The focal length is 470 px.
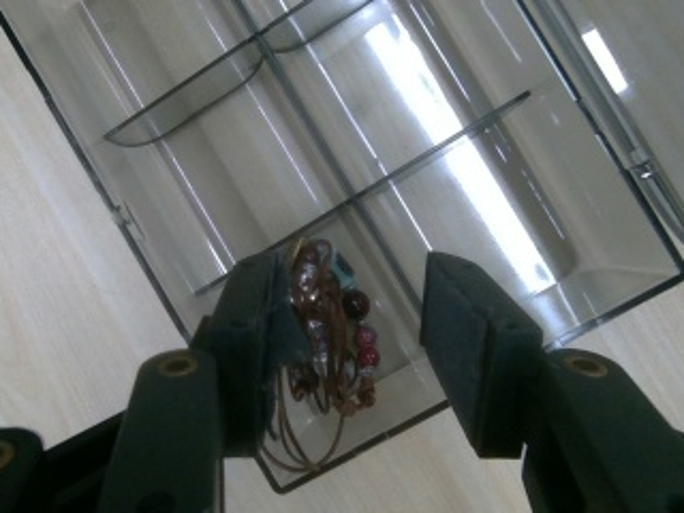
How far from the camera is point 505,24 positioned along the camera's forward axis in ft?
0.534

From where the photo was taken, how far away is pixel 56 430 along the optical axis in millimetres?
179

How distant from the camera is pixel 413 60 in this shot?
0.165 m

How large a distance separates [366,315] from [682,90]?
0.132 m

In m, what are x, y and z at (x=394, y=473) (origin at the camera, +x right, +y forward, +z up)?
(0.019, 0.176, -0.082)

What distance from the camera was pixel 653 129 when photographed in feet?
0.546

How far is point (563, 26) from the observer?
0.518 feet

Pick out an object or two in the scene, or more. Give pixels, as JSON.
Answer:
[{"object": "beaded bracelet", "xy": [332, 343]}]

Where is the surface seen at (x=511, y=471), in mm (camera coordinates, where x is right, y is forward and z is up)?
(63, 176, -80)

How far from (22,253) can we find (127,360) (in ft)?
0.197

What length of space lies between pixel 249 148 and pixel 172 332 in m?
0.076

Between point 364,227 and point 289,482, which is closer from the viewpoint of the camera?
point 289,482

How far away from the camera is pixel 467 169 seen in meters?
0.168

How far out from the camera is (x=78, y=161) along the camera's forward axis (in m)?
0.171

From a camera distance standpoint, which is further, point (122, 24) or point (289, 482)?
point (122, 24)

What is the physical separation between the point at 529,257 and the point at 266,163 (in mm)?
100

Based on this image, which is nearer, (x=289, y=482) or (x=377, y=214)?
(x=289, y=482)

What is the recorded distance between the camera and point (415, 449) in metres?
0.175
